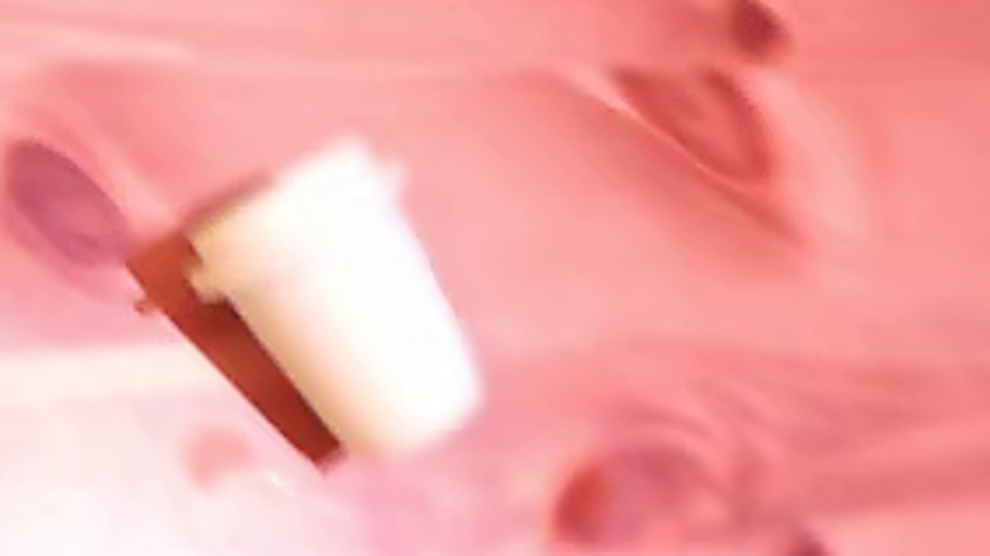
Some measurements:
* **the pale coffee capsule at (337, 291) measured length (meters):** 0.045
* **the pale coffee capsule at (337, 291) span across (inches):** 1.1
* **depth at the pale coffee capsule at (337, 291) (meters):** 0.233
